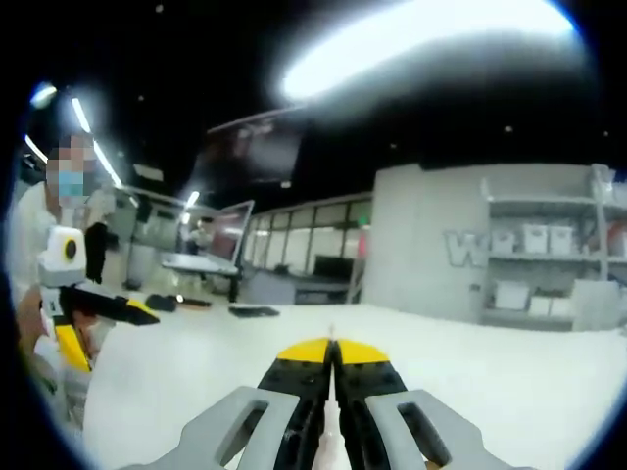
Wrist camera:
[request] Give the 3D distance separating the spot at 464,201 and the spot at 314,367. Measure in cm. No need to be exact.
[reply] 349 centimeters
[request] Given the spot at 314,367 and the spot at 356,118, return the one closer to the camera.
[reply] The spot at 314,367
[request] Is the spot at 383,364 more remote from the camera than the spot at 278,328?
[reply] No
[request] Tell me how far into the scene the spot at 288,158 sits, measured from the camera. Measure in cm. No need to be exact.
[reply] 65 centimeters
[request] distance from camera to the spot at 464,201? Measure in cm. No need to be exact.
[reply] 270 centimeters
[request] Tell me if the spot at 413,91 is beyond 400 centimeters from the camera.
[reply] No
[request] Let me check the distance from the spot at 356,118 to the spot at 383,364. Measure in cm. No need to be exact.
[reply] 312 centimeters
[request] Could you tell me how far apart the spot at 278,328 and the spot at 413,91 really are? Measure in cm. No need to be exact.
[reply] 272 centimeters
